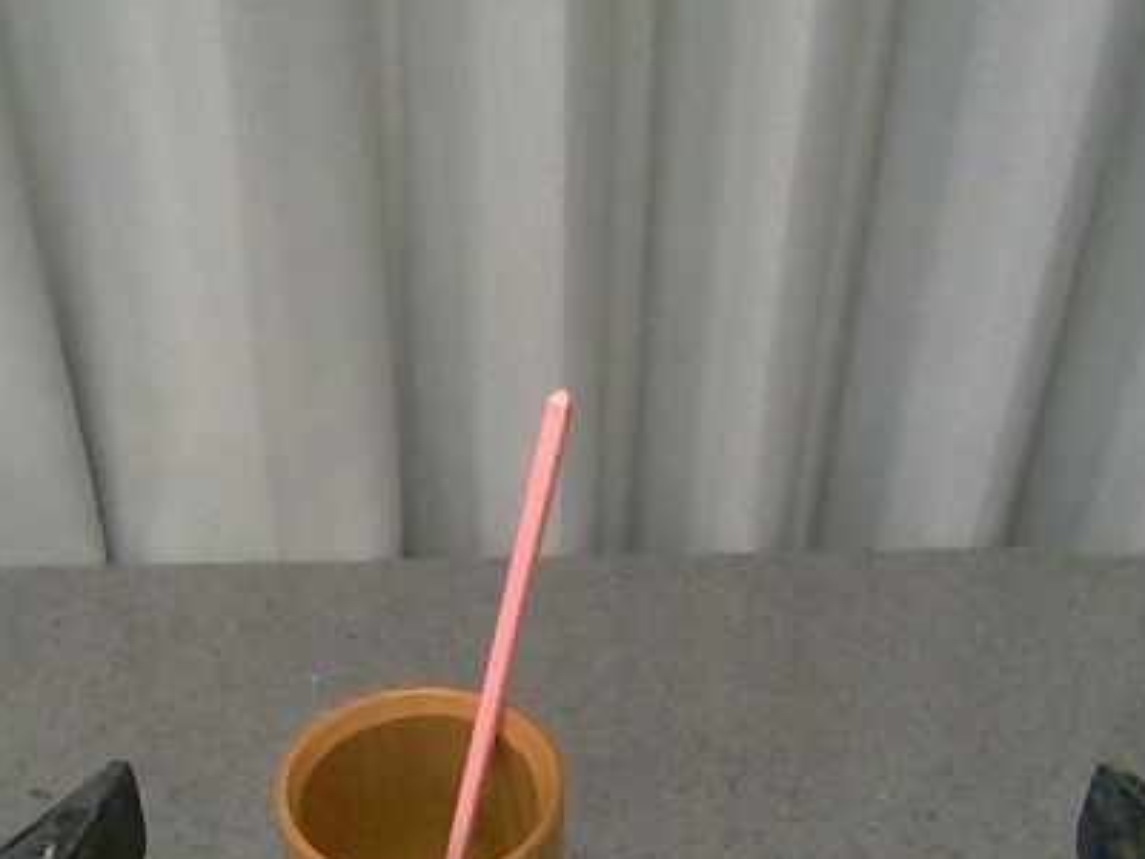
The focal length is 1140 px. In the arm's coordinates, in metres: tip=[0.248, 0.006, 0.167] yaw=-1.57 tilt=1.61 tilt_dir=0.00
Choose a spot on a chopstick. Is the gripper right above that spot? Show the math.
Chopstick: at (508, 642)
Where the gripper would land: below the picture
Gap right in the picture ≈ -0.009 m
Gap up in the picture ≈ 0.203 m
Picture right, in the arm's axes = (cos(yaw), sin(yaw)) = (cos(-1.57), sin(-1.57)) = (0.001, -1.000)
Picture up, in the arm's axes = (-sin(yaw), cos(yaw)) = (1.000, 0.001)
Move = gap right · picture right + gap up · picture up = -0.009 · (0.001, -1.000) + 0.203 · (1.000, 0.001) = (0.203, 0.009) m
Target = tip + move = (0.248, 0.006) + (0.203, 0.009) = (0.451, 0.015) m
Distance to move = √(0.203² + 0.009²) = 0.203 m
Lined up (within 0.02 m)? 0.203 ≥ 0.02, so no
